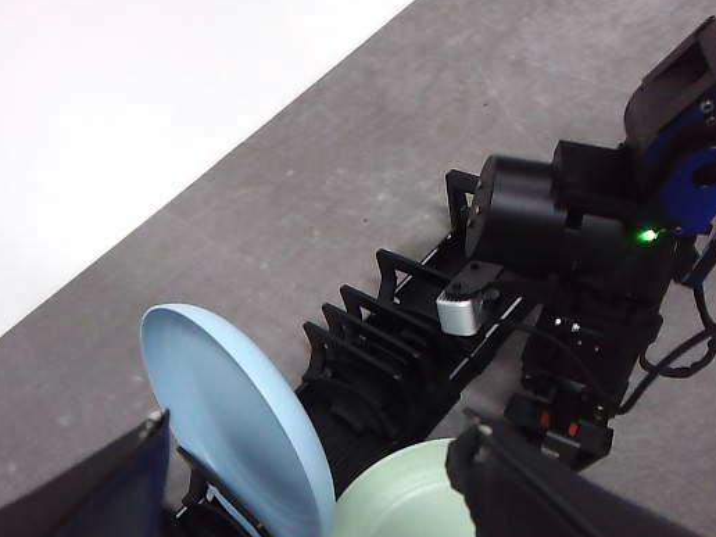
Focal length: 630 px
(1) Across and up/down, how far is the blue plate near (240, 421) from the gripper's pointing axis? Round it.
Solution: left: 0.06 m, down: 0.17 m
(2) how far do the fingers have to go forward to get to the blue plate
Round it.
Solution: 0.30 m
